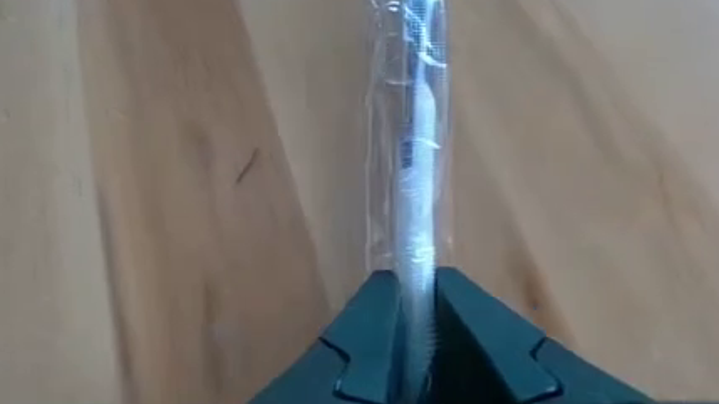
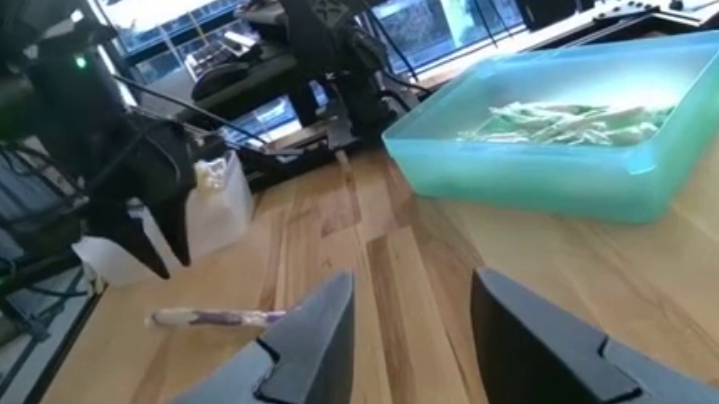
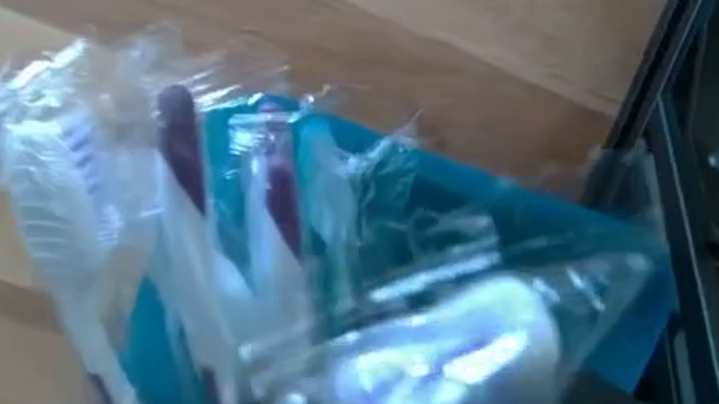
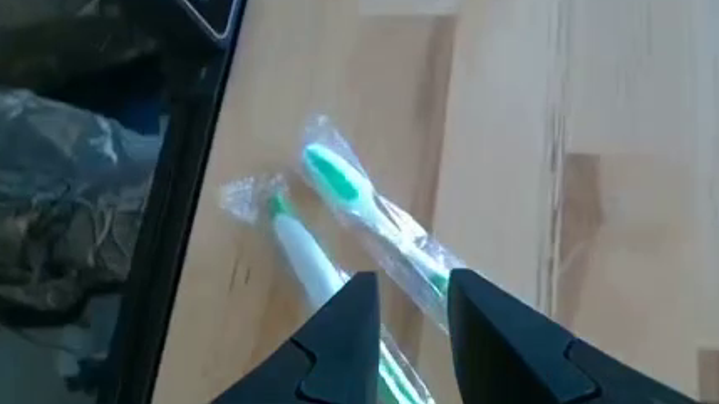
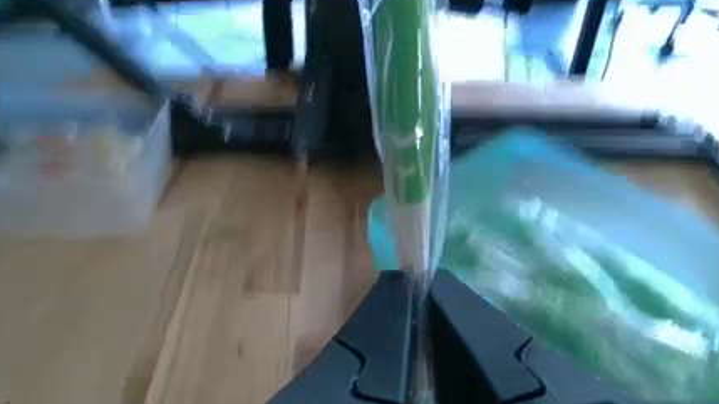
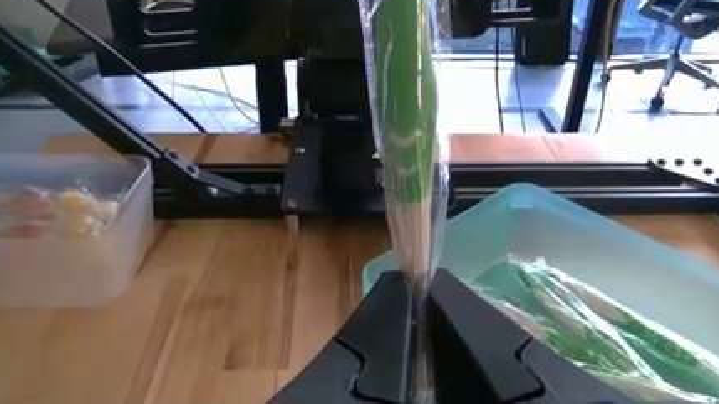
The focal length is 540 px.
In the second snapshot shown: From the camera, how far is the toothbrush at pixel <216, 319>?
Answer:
47.1 cm
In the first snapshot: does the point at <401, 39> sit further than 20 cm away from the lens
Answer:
No
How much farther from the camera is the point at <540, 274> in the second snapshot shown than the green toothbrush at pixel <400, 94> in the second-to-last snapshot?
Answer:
27.6 cm
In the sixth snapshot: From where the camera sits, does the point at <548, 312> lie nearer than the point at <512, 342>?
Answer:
No
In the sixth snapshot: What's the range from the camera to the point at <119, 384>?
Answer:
34.9 cm
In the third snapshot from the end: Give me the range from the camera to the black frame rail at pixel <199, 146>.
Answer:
22.2 cm
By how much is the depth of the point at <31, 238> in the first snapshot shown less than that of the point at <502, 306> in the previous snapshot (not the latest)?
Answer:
26.8 cm
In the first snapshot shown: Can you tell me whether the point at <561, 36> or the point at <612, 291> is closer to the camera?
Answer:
The point at <612, 291>
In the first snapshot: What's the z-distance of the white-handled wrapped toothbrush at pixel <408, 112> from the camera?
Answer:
11.6 cm
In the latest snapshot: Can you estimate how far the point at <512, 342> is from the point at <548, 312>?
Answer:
34.0 cm
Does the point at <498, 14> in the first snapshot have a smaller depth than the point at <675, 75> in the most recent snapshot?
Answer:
Yes
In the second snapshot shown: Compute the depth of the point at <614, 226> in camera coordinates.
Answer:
38.4 cm
